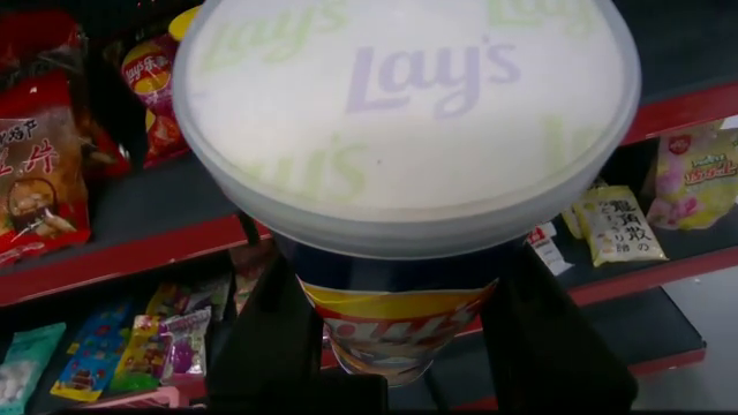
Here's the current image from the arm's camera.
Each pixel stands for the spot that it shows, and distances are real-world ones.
Distance (the spot at pixel (612, 294), the spot at pixel (715, 112)):
41.9 centimeters
the spot at pixel (10, 134) ↔ the spot at pixel (170, 119) distance:
21.4 centimeters
the spot at pixel (588, 219) behind the spot at pixel (170, 119) (depth):
24.8 centimeters
